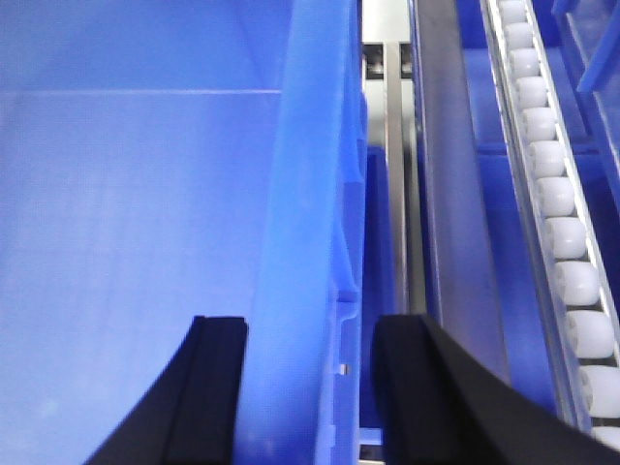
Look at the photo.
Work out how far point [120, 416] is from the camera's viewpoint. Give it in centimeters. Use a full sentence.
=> From where the picture was taken, point [120, 416] is about 25.4 centimeters away.
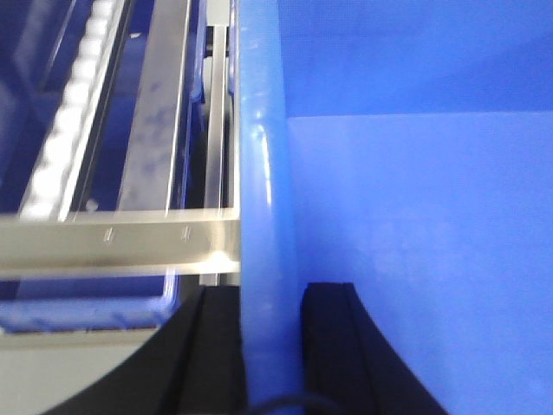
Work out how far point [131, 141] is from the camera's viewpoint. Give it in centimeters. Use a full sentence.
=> From where the picture was taken, point [131, 141] is about 36.7 centimeters away.
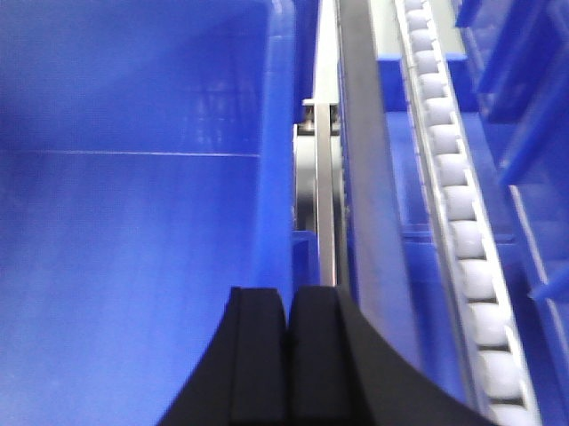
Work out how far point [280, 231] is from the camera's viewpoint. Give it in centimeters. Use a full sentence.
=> From where the picture was taken, point [280, 231] is about 20.4 centimeters away.
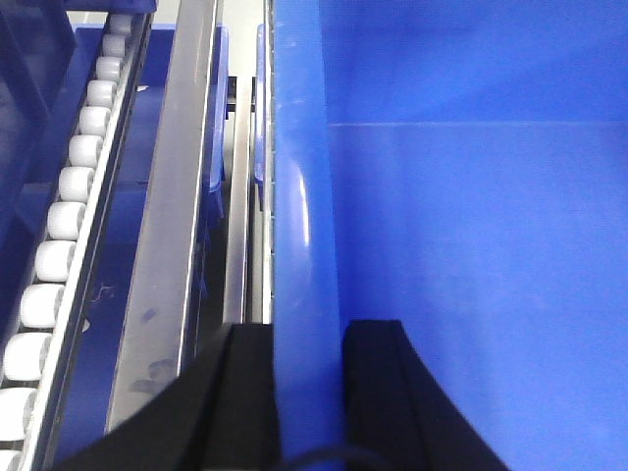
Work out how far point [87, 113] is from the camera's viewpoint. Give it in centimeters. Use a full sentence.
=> From where the picture was taken, point [87, 113] is about 46.6 centimeters away.
